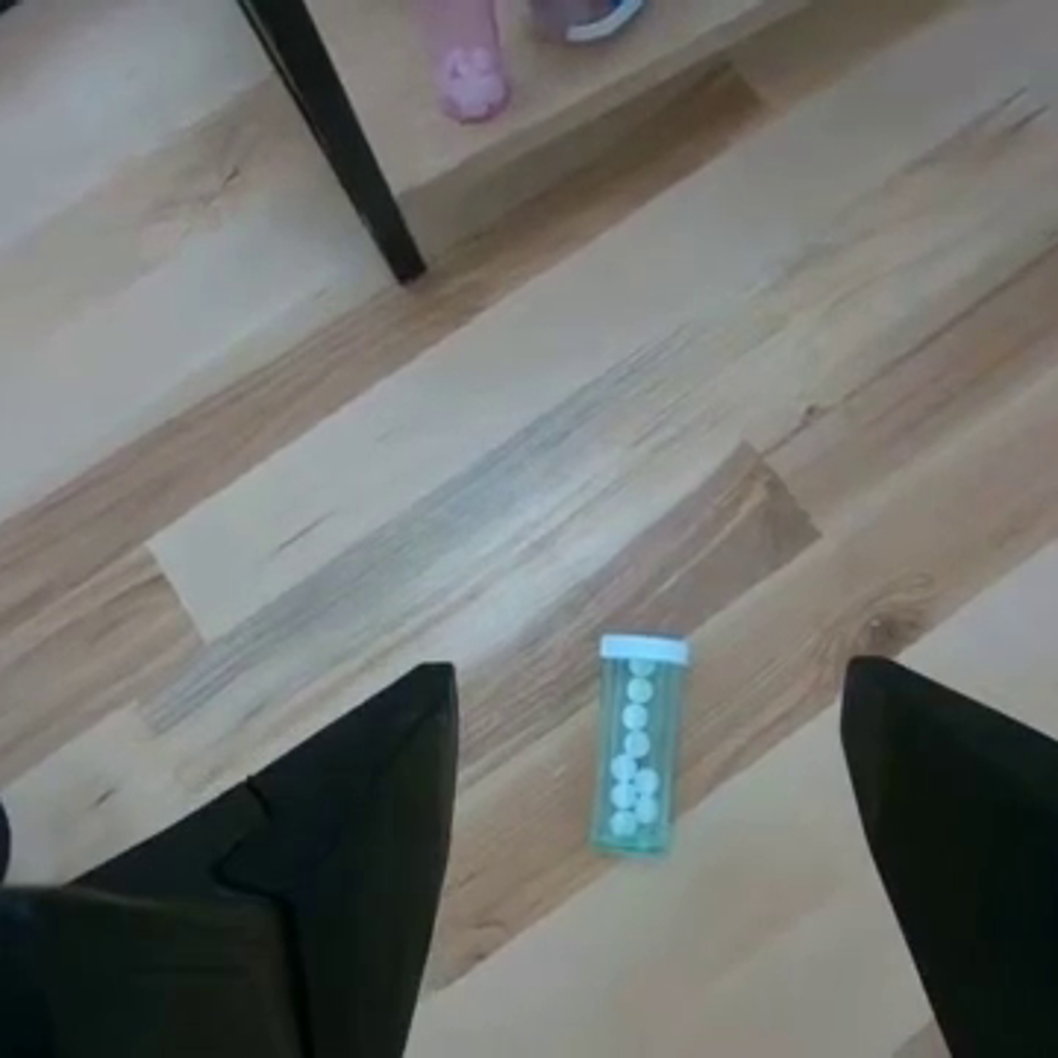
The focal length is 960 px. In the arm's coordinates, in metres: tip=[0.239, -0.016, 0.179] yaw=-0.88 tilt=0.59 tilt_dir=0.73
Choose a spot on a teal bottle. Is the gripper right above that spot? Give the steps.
Teal bottle: at (633, 774)
Going straight down, the gripper lands at: (615, 748)
Offset right in the picture: about 0.005 m
Offset up in the picture: about -0.008 m
Picture right, in the arm's axes = (cos(yaw), sin(yaw)) = (cos(-0.88), sin(-0.88)) = (0.637, -0.771)
Picture up, in the arm's axes = (-sin(yaw), cos(yaw)) = (0.771, 0.637)
Move = offset right * picture right + offset up * picture up = 0.005 * (0.637, -0.771) + (-0.008) * (0.771, 0.637) = (-0.003, -0.009) m
New position = tip + move = (0.239, -0.016) + (-0.003, -0.009) = (0.236, -0.025) m
Length of the move = sqrt((-0.003)^2 + (-0.009)^2) = 0.009 m
Lined up (within 0.02 m)? 0.009 < 0.02, so yes
